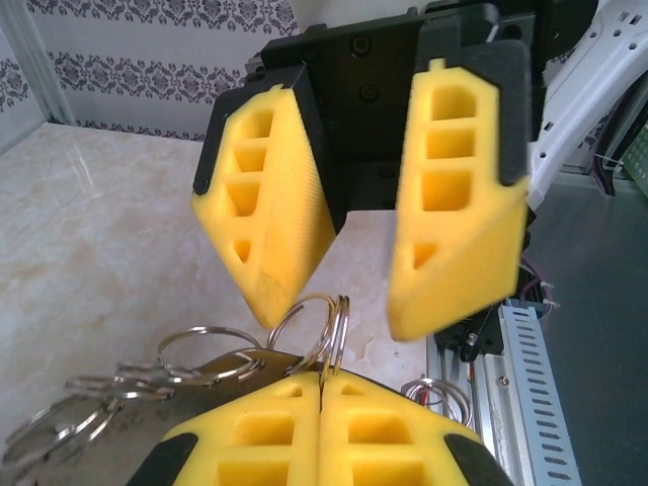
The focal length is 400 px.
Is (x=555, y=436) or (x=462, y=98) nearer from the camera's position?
(x=462, y=98)

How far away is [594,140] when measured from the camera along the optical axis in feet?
2.156

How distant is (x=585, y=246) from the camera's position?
550 millimetres

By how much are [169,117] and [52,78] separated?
23.3cm

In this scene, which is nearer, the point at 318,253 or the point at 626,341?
the point at 318,253

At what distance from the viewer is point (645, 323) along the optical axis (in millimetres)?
460

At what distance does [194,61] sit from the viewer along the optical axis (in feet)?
2.266

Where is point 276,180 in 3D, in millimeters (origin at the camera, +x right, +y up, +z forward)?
(-10, 17, 101)

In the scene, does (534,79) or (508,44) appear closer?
(508,44)

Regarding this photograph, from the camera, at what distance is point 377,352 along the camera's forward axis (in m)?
0.423

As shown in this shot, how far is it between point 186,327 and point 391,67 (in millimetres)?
386

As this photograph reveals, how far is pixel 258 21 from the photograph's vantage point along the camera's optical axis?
0.627 meters

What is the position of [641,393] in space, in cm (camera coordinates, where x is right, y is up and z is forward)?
(32.8, -14.9, 39.9)

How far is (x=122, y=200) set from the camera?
591 millimetres

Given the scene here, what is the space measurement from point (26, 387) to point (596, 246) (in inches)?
27.85

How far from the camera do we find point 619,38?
1.106 feet

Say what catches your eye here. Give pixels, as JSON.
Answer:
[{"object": "thin grey metal keyring", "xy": [336, 322]}]

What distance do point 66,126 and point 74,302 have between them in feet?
1.482
